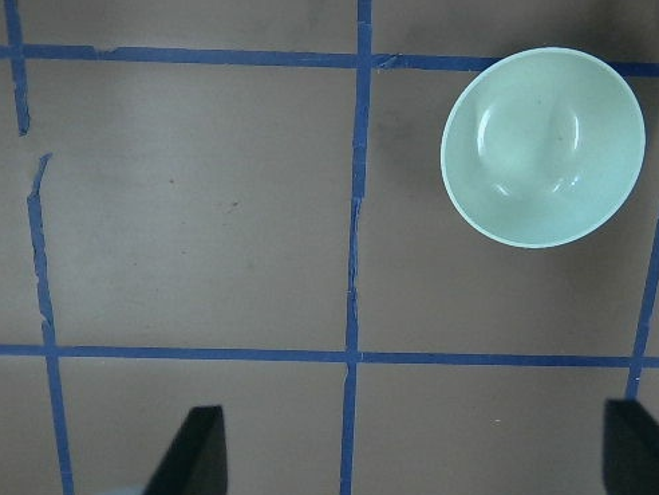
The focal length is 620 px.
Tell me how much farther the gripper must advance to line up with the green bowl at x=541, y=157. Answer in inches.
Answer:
12.2in
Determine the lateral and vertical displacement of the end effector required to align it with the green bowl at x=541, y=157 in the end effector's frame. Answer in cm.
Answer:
right by 11.9cm, then up by 4.9cm
